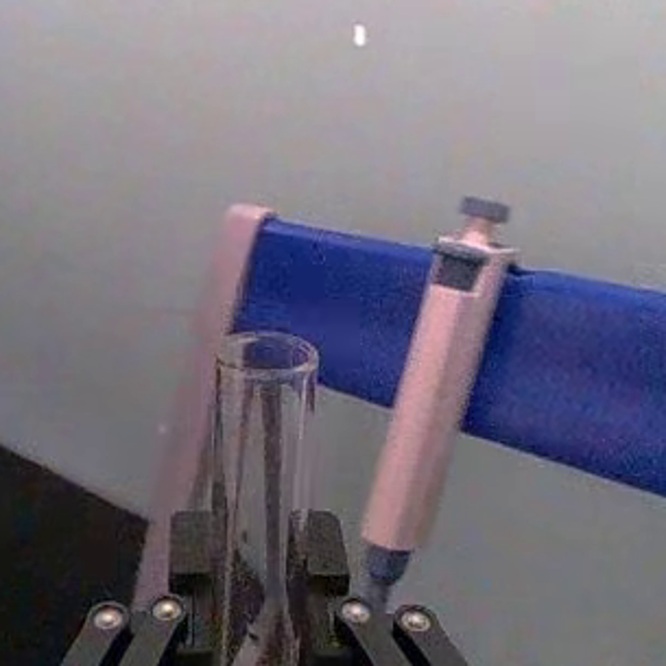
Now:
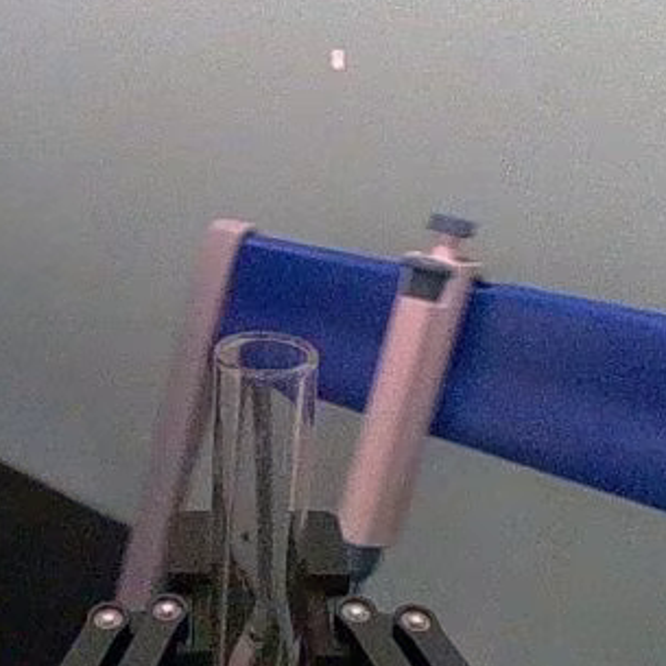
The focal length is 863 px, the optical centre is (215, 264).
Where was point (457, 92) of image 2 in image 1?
[487, 69]
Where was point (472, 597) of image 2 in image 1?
[503, 596]
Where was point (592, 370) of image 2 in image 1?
[639, 363]
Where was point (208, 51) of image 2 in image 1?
[224, 30]
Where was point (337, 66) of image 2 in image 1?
[360, 43]
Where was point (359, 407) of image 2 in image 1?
[386, 401]
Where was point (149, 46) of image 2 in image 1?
[163, 27]
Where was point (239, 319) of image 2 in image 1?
[258, 310]
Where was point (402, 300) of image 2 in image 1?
[432, 288]
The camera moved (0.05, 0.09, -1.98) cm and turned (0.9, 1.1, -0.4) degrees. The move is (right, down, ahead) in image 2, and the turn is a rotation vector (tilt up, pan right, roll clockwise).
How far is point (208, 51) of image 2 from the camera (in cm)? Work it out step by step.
Match in image 1: (224, 30)
Lens distortion: small
Corrected for the turn = (224, 30) rotated by (-0.9, -1.1, 0.4) degrees = (209, 45)
Shift in y = 45 - 51 = -6 px, too small to triangulate
Depth: about 57.2 cm
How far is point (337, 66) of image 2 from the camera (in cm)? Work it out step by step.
Match in image 1: (360, 43)
Lens distortion: small
Corrected for the turn = (360, 43) rotated by (-0.9, -1.1, 0.4) degrees = (344, 59)
Shift in x = 344 - 337 = 7 px, too small to triangulate
Depth: about 51.1 cm
